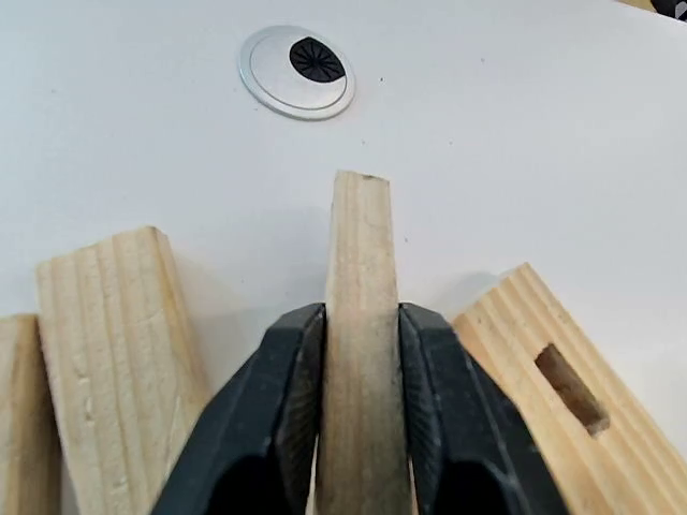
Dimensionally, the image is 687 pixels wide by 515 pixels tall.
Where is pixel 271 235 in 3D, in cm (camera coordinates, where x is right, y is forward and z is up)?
(-3.7, 14.7, 2.1)

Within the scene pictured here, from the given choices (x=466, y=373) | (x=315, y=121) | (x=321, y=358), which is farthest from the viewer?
(x=315, y=121)

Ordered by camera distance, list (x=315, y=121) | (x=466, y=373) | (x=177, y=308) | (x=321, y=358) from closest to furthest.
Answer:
(x=466, y=373) → (x=321, y=358) → (x=177, y=308) → (x=315, y=121)

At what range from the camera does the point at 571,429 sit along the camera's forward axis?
0.120m

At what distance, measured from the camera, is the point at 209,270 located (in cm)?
13.3

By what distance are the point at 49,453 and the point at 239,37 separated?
0.669 feet

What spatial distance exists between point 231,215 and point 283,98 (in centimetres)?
7.5

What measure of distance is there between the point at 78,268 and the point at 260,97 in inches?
4.67

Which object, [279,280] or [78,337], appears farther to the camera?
[279,280]

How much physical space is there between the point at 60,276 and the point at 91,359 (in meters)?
0.030

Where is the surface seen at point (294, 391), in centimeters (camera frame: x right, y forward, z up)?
(-1.1, 6.2, -2.1)

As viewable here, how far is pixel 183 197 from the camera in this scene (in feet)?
0.465

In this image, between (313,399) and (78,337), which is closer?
(313,399)

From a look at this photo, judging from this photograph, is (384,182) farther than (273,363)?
Yes

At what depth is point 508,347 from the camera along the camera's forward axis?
12.8cm

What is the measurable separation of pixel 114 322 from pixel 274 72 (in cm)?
14.8

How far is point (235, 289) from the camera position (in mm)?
134

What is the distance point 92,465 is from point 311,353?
2.84 inches

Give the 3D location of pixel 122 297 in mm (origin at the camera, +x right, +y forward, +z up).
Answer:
(-75, 106, -5)

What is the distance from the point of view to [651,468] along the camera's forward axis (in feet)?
0.394

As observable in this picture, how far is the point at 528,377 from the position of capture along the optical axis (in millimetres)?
124

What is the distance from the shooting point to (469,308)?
13.1 cm

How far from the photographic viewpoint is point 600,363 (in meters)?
0.133
